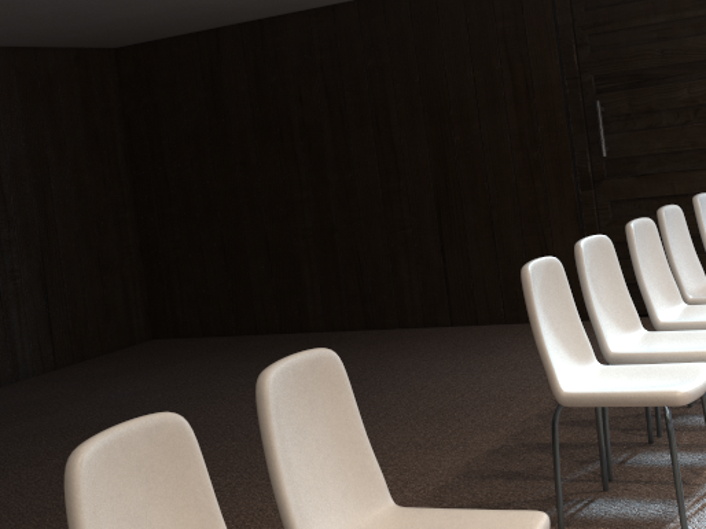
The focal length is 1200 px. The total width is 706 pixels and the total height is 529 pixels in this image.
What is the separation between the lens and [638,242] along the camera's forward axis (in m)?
5.29

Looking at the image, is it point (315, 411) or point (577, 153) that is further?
point (577, 153)

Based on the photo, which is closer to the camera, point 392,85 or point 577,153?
point 577,153

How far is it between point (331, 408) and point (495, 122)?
564cm

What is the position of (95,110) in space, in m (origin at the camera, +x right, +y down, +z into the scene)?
(-2.09, -1.25, 9.73)

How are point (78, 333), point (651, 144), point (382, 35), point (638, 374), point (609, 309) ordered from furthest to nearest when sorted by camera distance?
point (78, 333)
point (382, 35)
point (651, 144)
point (609, 309)
point (638, 374)

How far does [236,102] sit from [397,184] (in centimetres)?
155

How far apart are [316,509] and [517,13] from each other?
5912 mm

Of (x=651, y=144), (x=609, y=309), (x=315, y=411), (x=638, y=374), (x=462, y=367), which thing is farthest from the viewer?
(x=651, y=144)

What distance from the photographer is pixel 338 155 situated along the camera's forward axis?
29.7 feet

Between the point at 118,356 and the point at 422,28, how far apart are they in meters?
3.47

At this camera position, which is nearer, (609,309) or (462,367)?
(609,309)

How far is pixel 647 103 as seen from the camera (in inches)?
309

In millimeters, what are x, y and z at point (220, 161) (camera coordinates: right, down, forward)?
(-1058, -828, 9594)

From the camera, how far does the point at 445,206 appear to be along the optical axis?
8659 millimetres

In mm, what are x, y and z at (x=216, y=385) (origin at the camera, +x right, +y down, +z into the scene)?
(-860, 751, 7705)

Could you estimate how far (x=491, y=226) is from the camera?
8.50 metres

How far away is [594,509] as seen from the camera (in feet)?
14.2

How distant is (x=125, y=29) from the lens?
8.81m

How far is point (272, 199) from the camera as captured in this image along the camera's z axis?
940 centimetres

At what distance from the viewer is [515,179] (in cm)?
837

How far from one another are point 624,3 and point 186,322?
4.42 metres

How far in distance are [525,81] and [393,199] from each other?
1353 millimetres
